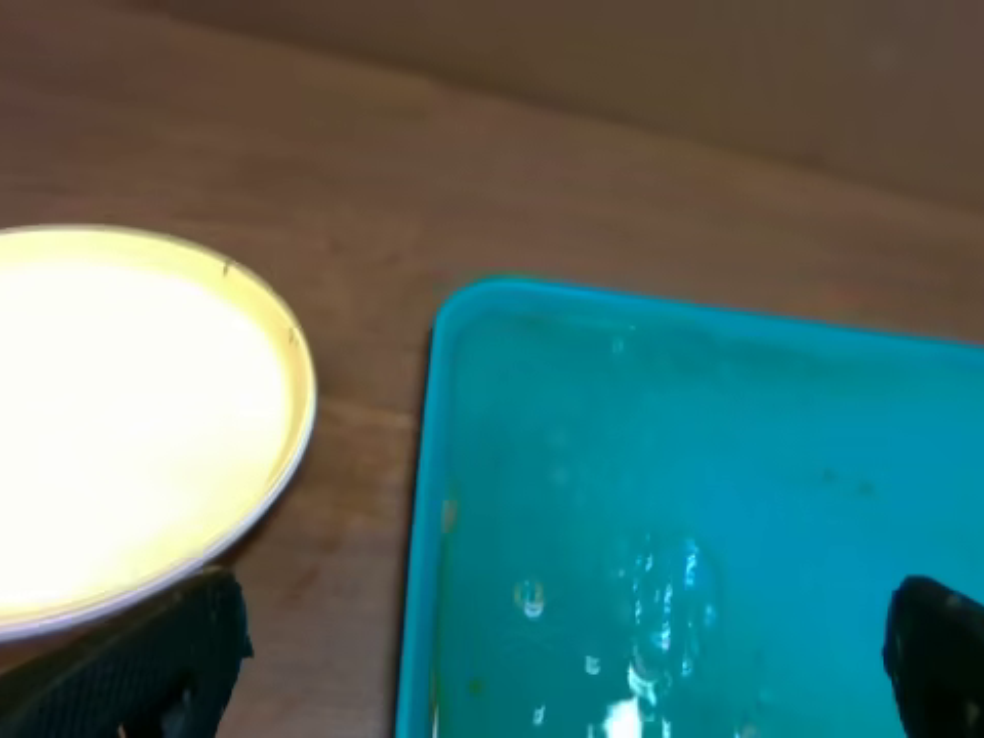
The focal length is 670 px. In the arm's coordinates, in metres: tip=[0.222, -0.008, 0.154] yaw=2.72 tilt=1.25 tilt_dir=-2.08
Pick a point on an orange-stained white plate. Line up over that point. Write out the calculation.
Orange-stained white plate: pixel (115, 390)
Going straight down, the gripper lands: below the image
Error right in the image: about -0.156 m
Error up in the image: about 0.146 m
Image right, in the arm's axes = (cos(yaw), sin(yaw)) = (cos(2.72), sin(2.72)) = (-0.912, 0.409)
Image up, in the arm's axes = (-sin(yaw), cos(yaw)) = (-0.409, -0.912)
Move = error right * image right + error up * image up = -0.156 * (-0.912, 0.409) + 0.146 * (-0.409, -0.912) = (0.083, -0.197) m
Goal = tip + move = (0.222, -0.008) + (0.083, -0.197) = (0.305, -0.205) m
Length of the move = sqrt(0.083^2 + (-0.197)^2) = 0.214 m
Lined up before the move (within 0.02 m)? 0.214 >= 0.02, so no
